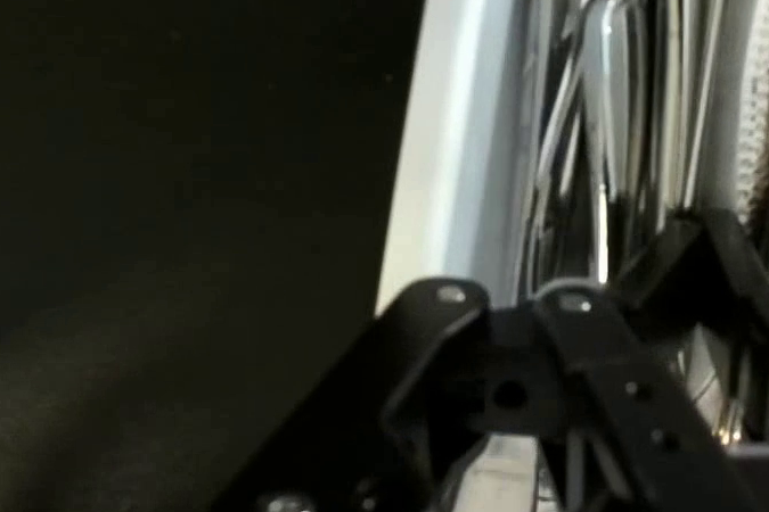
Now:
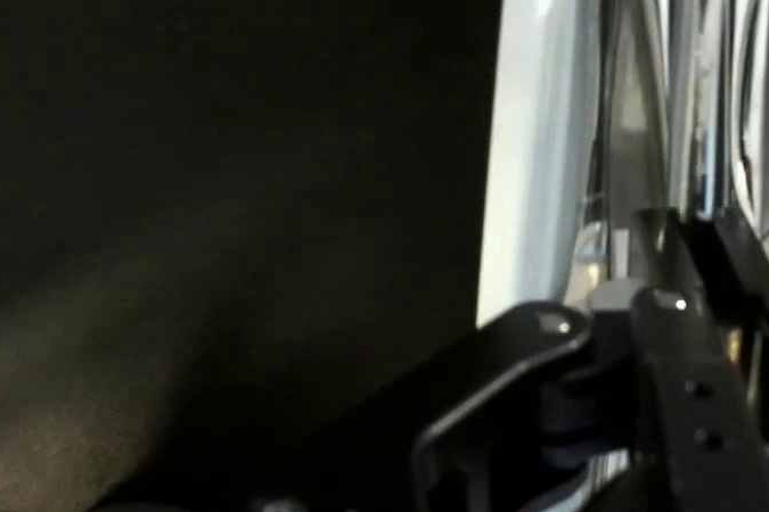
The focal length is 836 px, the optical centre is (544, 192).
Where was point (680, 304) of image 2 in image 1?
on the gripper
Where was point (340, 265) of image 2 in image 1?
[162, 445]
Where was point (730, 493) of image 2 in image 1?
on the gripper
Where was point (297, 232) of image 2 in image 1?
[115, 408]
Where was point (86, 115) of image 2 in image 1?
out of view
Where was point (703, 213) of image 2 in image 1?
moved
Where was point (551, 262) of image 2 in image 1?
hidden
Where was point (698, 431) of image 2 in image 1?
on the gripper
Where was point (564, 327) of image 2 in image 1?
on the gripper
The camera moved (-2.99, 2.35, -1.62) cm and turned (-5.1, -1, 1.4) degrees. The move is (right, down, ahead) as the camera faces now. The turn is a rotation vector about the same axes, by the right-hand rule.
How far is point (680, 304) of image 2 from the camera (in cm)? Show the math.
In image 1: it moves with the camera, so can't triangulate
Estimated depth ≈ 12.7 cm
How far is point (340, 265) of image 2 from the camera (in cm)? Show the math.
In image 1: (162, 445)
Lens distortion: small
With the camera's turn undone = (162, 445) rotated by (5.1, 1, -1.4) degrees = (193, 373)
Shift in x = 193 - 340 = -147 px
Pixels from centre = 193 - 544 = -351 px
Depth = (focal length × move right - pixels from centre × move ahead) / shift = (836 × (-2.99) - (-351) × (-1.62)) / (-147) = (-2499.64 - 568.62) / (-147) = -3068.26 / (-147) = 20.9 cm
